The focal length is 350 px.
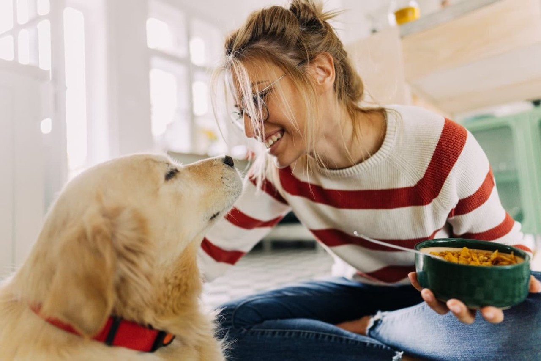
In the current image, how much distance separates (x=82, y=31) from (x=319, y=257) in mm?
2871

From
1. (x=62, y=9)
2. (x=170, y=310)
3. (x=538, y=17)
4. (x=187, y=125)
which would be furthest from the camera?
(x=187, y=125)

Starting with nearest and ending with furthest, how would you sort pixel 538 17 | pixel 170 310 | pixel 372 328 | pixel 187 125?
pixel 170 310
pixel 372 328
pixel 538 17
pixel 187 125

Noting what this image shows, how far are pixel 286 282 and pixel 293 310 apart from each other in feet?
3.78

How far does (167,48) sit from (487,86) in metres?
3.30

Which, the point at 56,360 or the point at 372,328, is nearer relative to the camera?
the point at 56,360

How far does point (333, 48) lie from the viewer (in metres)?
0.94

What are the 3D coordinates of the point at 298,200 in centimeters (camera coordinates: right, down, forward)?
(8, 6, 108)

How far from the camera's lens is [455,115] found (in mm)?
2381

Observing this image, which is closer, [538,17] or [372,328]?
[372,328]

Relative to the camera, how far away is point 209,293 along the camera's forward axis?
2.09 meters

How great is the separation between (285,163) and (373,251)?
1.19ft

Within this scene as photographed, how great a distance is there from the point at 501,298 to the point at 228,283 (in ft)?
6.38

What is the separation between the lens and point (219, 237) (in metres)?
1.09

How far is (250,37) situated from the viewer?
91 cm

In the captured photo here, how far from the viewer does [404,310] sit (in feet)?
2.98

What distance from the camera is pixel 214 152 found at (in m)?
4.00

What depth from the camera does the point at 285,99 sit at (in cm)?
89

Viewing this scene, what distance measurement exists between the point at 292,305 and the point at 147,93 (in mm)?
2684

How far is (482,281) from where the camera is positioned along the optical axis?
0.53m

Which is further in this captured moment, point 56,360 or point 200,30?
point 200,30

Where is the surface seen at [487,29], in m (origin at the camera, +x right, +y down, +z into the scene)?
(0.89, -0.62, 1.44)

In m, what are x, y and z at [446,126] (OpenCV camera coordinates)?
(0.46, -0.14, 0.92)
